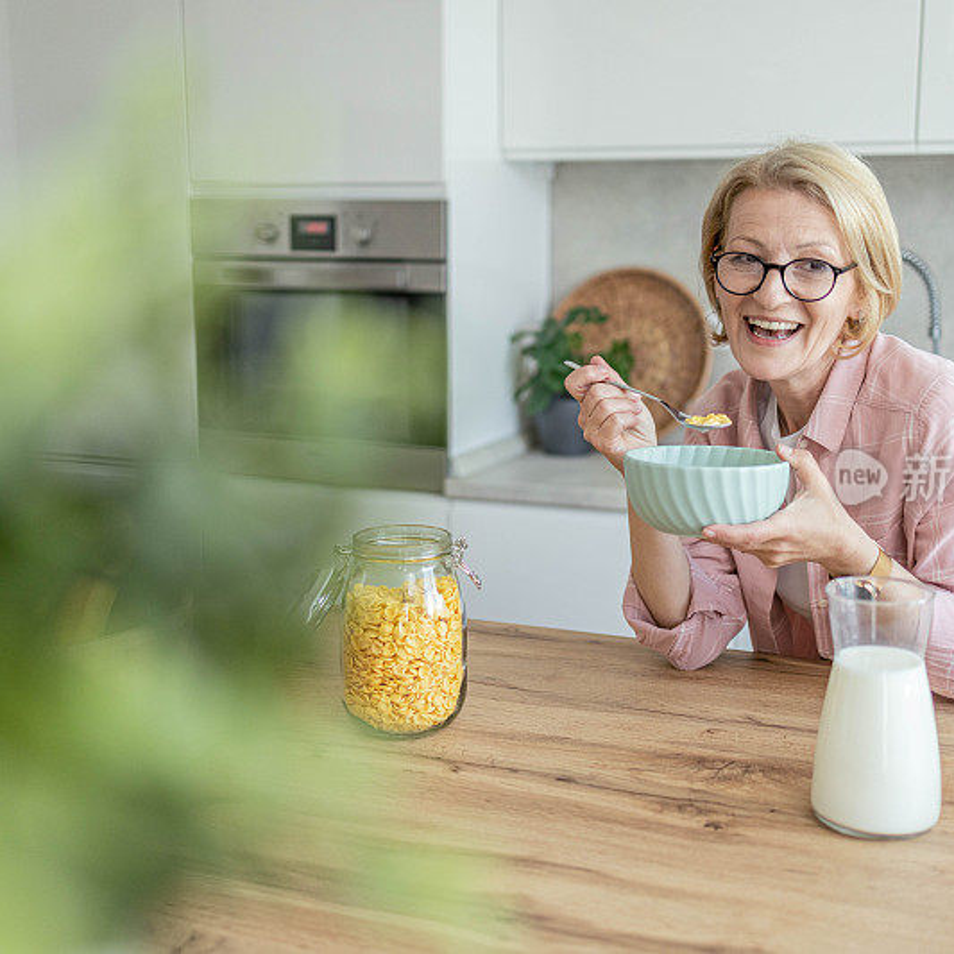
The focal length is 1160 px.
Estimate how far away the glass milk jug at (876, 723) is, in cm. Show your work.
Opposite edges: (876, 575), (876, 838)
Physical size ~ 20.5 cm
Apparent size = 838 - 575 = 263 px
Distance from the camera = focal length * physical size / apparent size = 1160 * 20.5 / 263 = 90.4 cm
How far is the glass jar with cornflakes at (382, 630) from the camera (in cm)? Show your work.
Opposite edges: (392, 524), (392, 736)
Physical size ~ 18.6 cm
Apparent size = 736 - 524 = 212 px
Distance from the camera = focal length * physical size / apparent size = 1160 * 18.6 / 212 = 101.8 cm
